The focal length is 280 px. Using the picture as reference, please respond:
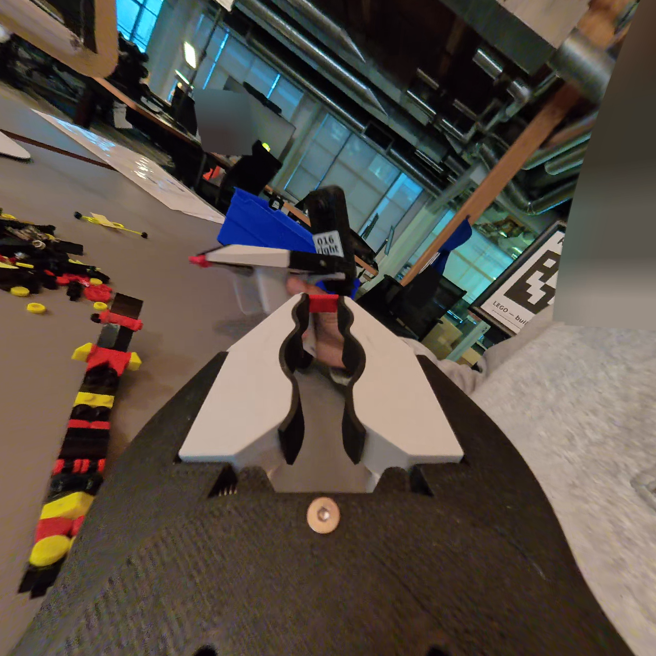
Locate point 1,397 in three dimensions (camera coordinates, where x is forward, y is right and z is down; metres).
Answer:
(0.131, -0.156, 0.033)

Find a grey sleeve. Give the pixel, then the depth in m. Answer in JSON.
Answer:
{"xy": [568, 425], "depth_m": 0.213}

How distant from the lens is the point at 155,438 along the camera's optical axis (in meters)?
0.07

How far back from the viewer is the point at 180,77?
4.29 m

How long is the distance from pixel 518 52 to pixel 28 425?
3.20m

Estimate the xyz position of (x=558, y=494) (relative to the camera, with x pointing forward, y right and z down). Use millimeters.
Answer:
(188, 157, 113)

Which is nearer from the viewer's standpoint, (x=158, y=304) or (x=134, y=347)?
(x=134, y=347)

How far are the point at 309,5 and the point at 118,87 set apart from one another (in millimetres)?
3413

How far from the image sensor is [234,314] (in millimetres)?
336

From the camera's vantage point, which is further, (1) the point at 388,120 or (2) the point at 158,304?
(1) the point at 388,120

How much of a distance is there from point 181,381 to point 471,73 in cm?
463.8

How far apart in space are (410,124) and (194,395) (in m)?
5.79

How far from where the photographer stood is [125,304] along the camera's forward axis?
7.26 inches

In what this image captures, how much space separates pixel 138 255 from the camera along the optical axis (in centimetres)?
30.8

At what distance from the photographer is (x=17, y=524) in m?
0.10

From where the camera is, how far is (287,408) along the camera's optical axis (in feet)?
0.25

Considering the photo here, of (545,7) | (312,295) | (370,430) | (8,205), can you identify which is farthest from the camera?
(545,7)

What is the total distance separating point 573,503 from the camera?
179mm
